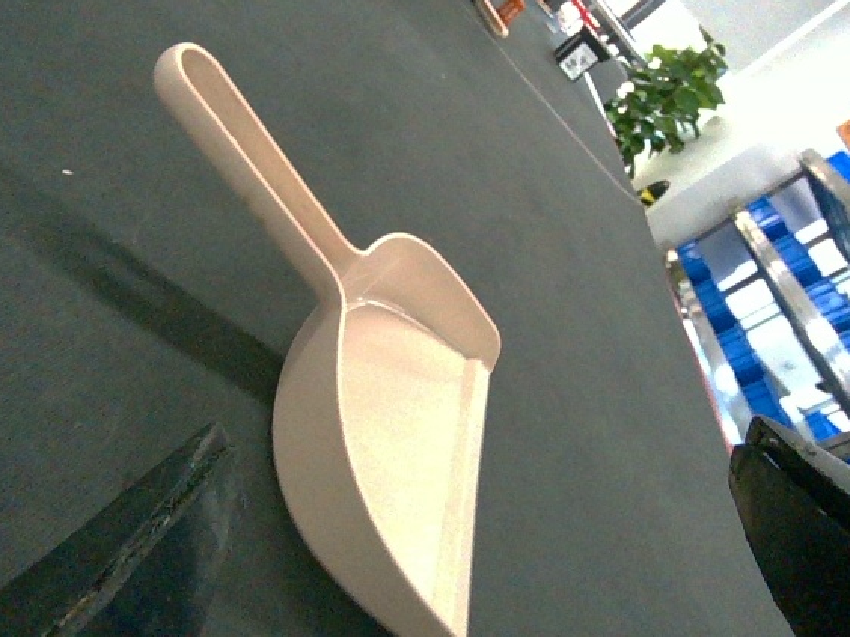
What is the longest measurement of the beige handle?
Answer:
Roughly 12.1 cm
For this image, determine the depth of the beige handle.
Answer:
Roughly 24.7 cm
